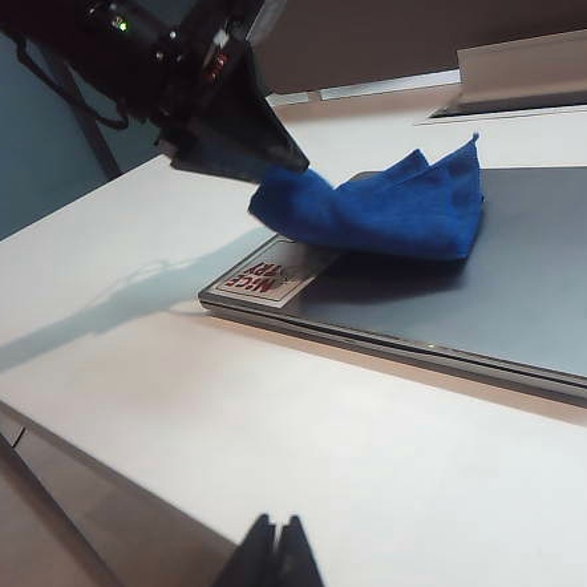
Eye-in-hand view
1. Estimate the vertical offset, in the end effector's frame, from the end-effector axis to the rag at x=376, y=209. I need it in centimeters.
9.9 centimeters down.
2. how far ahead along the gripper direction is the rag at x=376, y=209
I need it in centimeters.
37.7 centimeters.
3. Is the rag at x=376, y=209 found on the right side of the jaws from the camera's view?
Yes.
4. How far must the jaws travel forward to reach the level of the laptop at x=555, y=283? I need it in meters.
0.247 meters.
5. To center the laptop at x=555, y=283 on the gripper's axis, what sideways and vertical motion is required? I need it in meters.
0.131 meters right, then 0.091 meters down.
